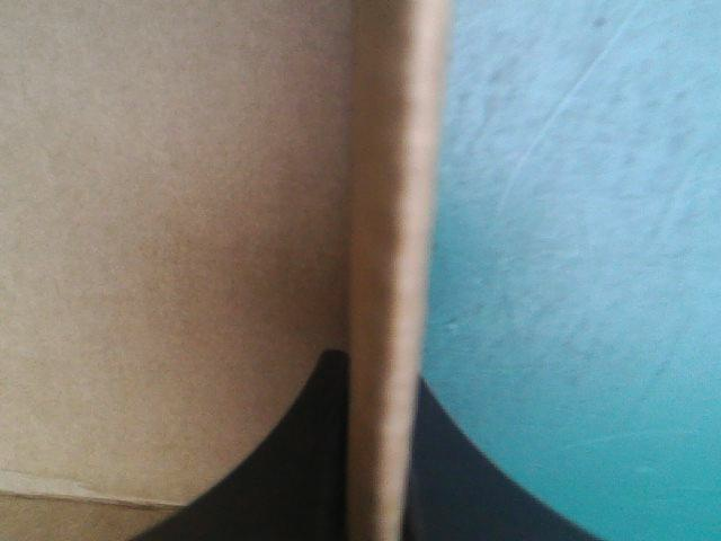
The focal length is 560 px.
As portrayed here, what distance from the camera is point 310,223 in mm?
151

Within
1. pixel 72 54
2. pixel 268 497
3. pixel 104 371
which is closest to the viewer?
pixel 268 497

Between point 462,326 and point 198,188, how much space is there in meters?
0.089

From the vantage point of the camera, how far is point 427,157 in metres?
0.152

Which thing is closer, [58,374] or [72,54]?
[72,54]

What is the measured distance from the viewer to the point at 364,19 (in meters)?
0.141

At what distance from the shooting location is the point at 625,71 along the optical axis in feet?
0.502

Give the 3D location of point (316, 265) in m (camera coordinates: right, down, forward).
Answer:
(-0.012, 0.006, 0.154)

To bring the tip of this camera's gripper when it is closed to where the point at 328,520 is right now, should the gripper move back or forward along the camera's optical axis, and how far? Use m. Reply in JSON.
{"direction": "back", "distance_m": 0.058}

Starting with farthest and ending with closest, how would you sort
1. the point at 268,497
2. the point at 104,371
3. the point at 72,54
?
the point at 104,371 → the point at 72,54 → the point at 268,497

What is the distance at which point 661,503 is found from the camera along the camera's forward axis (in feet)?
0.624

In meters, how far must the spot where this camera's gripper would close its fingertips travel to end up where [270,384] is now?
0.051

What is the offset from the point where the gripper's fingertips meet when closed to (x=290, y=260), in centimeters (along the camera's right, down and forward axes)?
(-2.1, -2.8, 3.2)

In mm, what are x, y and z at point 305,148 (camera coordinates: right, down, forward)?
(-14, -25, 145)

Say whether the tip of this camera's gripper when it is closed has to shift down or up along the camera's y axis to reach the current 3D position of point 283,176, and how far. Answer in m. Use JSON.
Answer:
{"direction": "up", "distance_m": 0.050}

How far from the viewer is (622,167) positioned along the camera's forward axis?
0.527 ft

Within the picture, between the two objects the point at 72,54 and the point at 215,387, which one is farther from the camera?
the point at 215,387

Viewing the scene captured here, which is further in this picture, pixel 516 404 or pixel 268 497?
pixel 516 404

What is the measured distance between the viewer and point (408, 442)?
84mm

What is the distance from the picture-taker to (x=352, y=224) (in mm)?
151

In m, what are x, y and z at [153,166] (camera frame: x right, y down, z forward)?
(-0.054, -0.021, 0.148)

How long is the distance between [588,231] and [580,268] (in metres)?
0.012

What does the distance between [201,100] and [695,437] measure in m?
0.185

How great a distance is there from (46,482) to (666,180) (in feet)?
0.677

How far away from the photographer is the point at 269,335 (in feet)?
0.526

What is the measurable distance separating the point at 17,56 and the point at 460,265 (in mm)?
133

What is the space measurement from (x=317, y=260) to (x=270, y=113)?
4.1 cm
